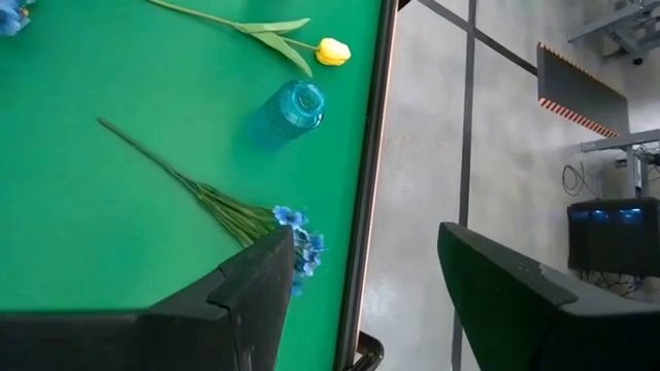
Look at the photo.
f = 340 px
If I'm looking through this camera, how far away is pixel [575, 34]? Use m. Roughly is fine. Leave out the unit.

2.6

How much extra distance from the camera does pixel [464, 114] have compared with pixel [226, 353]? Use m. Roughly is fine. Leave out the unit.

1.9

What's the depth of pixel [236, 47] in this frame? Use m. Roughly is fine. Leave out the unit.

0.4

Find the depth of pixel [368, 216]. Use m. Roughly is fine. Leave out the unit.

0.5

